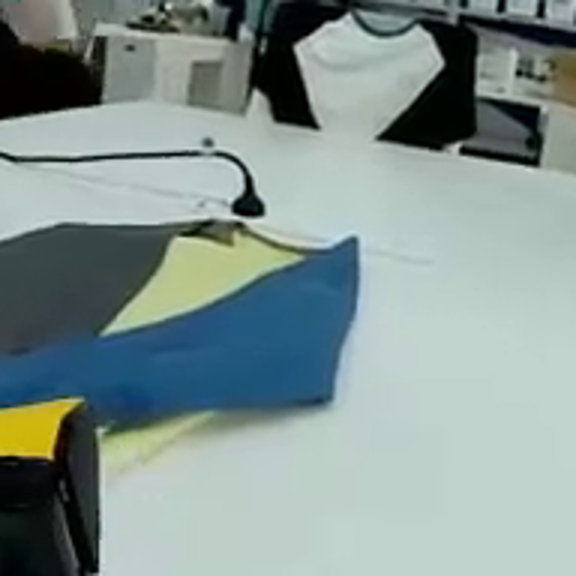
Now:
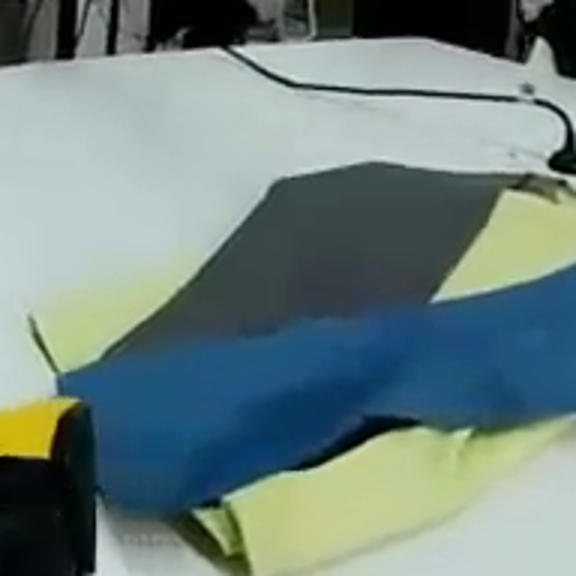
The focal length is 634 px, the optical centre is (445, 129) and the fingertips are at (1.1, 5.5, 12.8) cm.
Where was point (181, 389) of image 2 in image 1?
out of view
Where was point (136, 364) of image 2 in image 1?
out of view
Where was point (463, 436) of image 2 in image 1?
[104, 438]
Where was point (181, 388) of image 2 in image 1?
out of view
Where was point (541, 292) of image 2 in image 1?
[196, 320]
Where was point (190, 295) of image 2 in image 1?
out of view
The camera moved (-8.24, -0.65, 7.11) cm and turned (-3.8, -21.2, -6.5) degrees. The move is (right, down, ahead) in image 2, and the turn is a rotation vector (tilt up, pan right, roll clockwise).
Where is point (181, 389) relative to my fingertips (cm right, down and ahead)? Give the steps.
In image 1: out of view, so can't triangulate
Depth by eye ≈ 21.0 cm
Right of the camera ≈ -10.0 cm
Down from the camera ≈ 9.9 cm
Offset = (right, down, depth) − fingertips = (-10.0, 9.9, 21.0) − (1.1, 5.5, 12.8) = (-11.1, 4.4, 8.2) cm
Would the fingertips close on that exact spot? no
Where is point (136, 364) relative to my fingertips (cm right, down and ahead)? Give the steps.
In image 1: out of view, so can't triangulate
Depth by eye ≈ 22.1 cm
Right of the camera ≈ -12.4 cm
Down from the camera ≈ 9.5 cm
Offset = (right, down, depth) − fingertips = (-12.4, 9.5, 22.1) − (1.1, 5.5, 12.8) = (-13.5, 4.0, 9.3) cm
Would the fingertips close on that exact spot? no
